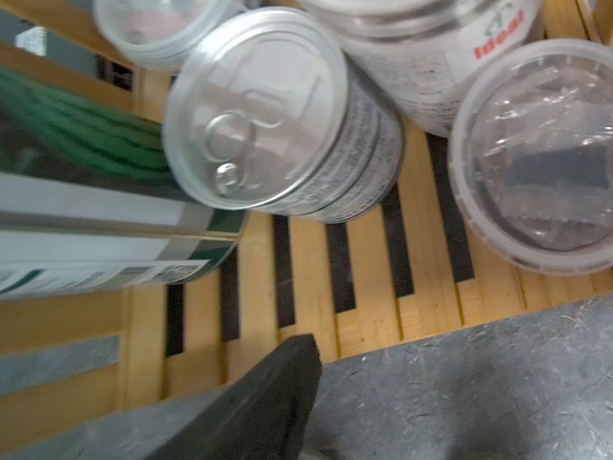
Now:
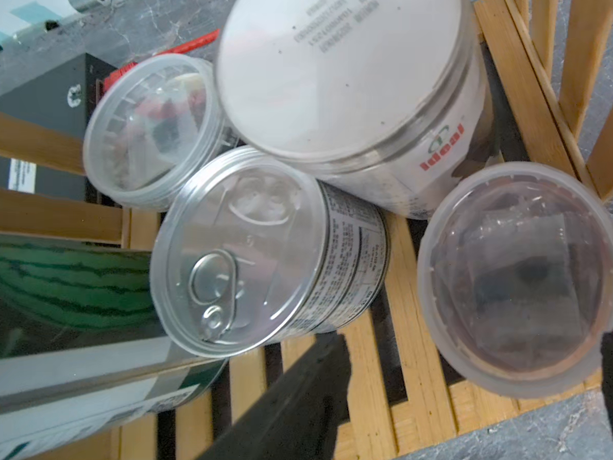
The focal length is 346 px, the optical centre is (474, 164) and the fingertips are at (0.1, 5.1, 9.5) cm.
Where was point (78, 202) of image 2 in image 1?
[89, 76]
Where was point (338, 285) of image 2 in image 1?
[354, 161]
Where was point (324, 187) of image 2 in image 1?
[349, 62]
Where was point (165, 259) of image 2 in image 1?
[180, 112]
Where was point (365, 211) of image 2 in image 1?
[385, 105]
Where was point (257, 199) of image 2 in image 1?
[277, 64]
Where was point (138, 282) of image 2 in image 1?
[150, 142]
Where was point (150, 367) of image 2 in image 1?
[161, 227]
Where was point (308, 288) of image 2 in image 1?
[325, 152]
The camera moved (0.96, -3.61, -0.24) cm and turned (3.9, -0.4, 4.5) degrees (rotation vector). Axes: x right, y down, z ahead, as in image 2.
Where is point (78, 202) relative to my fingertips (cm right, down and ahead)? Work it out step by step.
Match in image 1: (89, 76)
Lens distortion: small, but non-square pixels can throw off triangulation
Estimated depth ≈ 19.8 cm
Right of the camera = (x − centre x) × depth / focal length = (78 − 474) × 19.8 / 346 = -22.7 cm
Down from the camera = (y − centre y) × depth / focal length = (202 − 164) × 19.8 / 346 = 2.2 cm
From the fingertips = (right, down, depth) − fingertips = (-22.7, 2.2, 19.8) − (0.1, 5.1, 9.5) = (-22.8, -2.9, 10.3) cm
Between the fingers? no
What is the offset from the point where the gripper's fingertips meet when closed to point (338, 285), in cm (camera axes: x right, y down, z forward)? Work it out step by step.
Match in image 1: (354, 161)
Lens distortion: small, but non-square pixels can throw off triangulation
Estimated depth ≈ 15.0 cm
Right of the camera ≈ -5.9 cm
Down from the camera ≈ 4.9 cm
From the fingertips = (right, down, depth) − fingertips = (-5.9, 4.9, 15.0) − (0.1, 5.1, 9.5) = (-6.0, -0.2, 5.5) cm
Between the fingers? no
